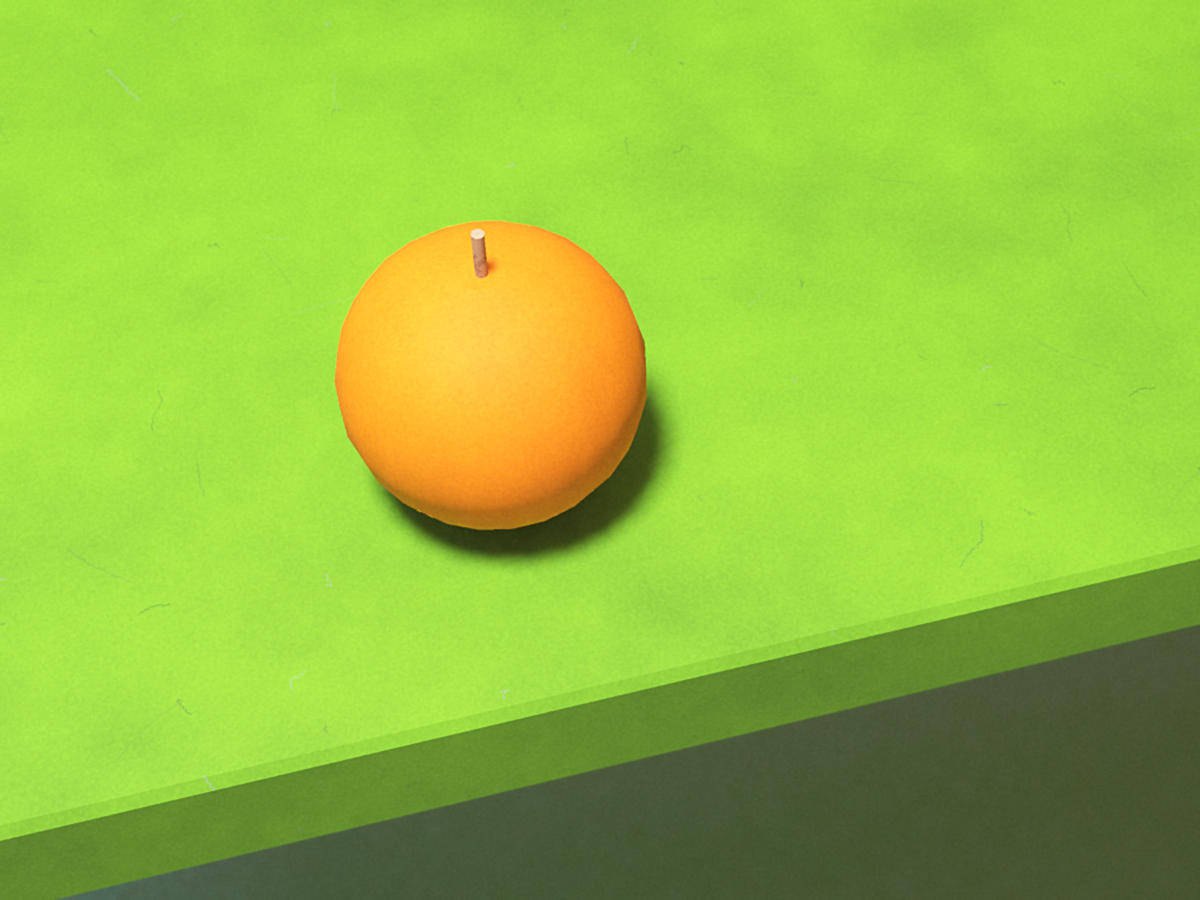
Q1. depth from camera for point (514, 419)
Reply in plain English.
A1. Approximately 334 millimeters.

Q2. Checking: how far is point (1104, 531) from my camera right now? Reply in plain English.
A2. It's roughly 370 millimeters from the lens.

Q3. Tell me how far into the scene point (474, 524) sits, measured from the camera. Reply in plain English.
A3. Roughly 353 millimeters.

Q4. How much extra distance from the camera does point (648, 422) have compared with point (520, 390)? Reply in plain English.
A4. Around 57 millimeters deeper.

Q5. Please tell me the depth of point (393, 268) as seen from the camera. Reply in plain English.
A5. Point (393, 268) sits about 348 millimeters away.

Q6. In three-dimensional space, how far apart are point (393, 268) and point (648, 422)? Reply in plain English.
A6. The distance is about 71 millimeters.

